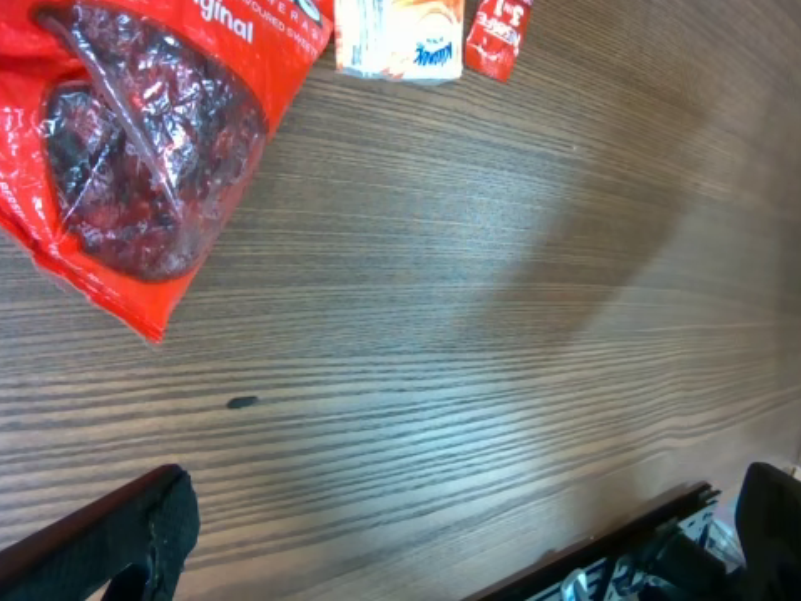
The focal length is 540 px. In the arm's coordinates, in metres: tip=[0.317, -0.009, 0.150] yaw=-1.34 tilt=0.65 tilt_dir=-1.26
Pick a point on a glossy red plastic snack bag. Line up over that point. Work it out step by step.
Glossy red plastic snack bag: pixel (497, 30)
Spot straight below the gripper: (215, 251)
Error right in the image ≈ 0.141 m
Error up in the image ≈ 0.085 m
Image right, in the arm's axes = (cos(yaw), sin(yaw)) = (cos(-1.34), sin(-1.34)) = (0.229, -0.973)
Image up, in the arm's axes = (-sin(yaw), cos(yaw)) = (0.973, 0.229)
Move = error right × image right + error up × image up = 0.141 × (0.229, -0.973) + 0.085 × (0.973, 0.229) = (0.115, -0.118) m
Goal = tip + move = (0.317, -0.009) + (0.115, -0.118) = (0.432, -0.127) m
Distance to move = √(0.115² + (-0.118)²) = 0.165 m
Lined up to begin with (within 0.02 m)? 0.165 ≥ 0.02, so no
